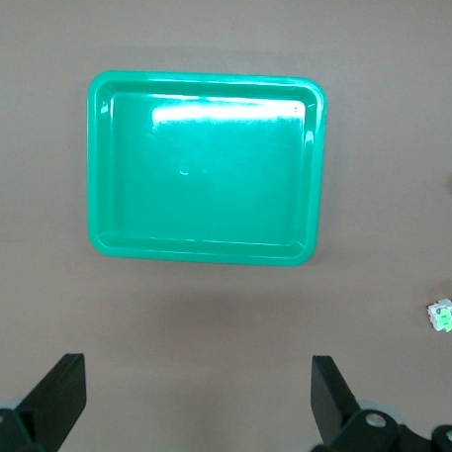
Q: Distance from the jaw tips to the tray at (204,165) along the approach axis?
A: ~413 mm.
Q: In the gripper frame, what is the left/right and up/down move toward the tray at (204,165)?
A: 19 mm left, 105 mm up.
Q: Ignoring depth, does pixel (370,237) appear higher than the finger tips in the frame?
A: Yes.
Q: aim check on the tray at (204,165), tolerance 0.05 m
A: No.
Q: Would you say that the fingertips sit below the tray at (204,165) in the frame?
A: Yes.
